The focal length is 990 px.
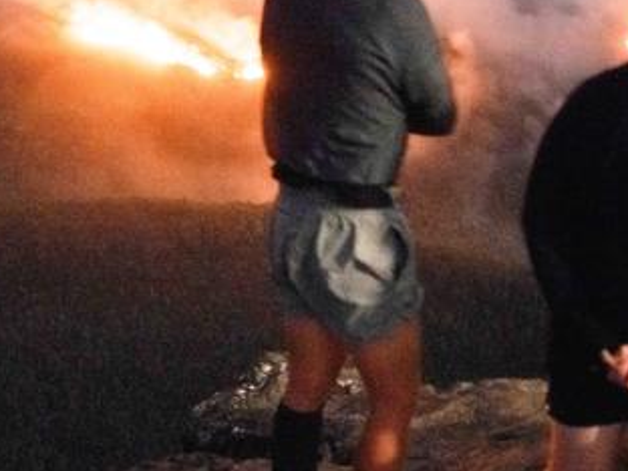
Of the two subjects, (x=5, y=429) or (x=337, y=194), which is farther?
(x=5, y=429)

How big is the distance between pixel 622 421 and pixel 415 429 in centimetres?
515

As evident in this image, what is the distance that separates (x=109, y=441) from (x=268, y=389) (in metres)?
56.7

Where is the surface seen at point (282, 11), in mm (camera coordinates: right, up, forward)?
(-130, 955, 4224)

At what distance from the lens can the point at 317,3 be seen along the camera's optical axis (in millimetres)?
4078

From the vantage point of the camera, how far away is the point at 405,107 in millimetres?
4210

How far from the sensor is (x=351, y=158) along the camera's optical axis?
13.7 feet

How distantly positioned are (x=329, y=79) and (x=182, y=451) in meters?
5.92

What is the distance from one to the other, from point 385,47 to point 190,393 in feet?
227

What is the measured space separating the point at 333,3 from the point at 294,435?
2.15m

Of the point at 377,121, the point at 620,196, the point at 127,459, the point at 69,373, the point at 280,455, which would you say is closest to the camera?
the point at 620,196

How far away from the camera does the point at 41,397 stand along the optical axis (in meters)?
71.8

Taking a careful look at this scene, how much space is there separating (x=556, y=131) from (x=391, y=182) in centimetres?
89

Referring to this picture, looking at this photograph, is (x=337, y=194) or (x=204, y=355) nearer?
(x=337, y=194)

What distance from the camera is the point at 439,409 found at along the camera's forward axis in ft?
31.3

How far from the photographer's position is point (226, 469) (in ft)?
27.2

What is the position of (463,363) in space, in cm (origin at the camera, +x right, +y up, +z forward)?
(1200, -1021, 7843)

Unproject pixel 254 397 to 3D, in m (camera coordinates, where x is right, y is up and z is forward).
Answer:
(-0.63, -1.75, 10.80)

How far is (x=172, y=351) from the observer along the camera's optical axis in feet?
258

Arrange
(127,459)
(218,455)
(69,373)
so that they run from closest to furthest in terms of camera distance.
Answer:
1. (218,455)
2. (127,459)
3. (69,373)

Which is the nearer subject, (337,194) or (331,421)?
(337,194)

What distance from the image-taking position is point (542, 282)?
375cm

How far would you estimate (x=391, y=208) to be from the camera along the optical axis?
4.33m
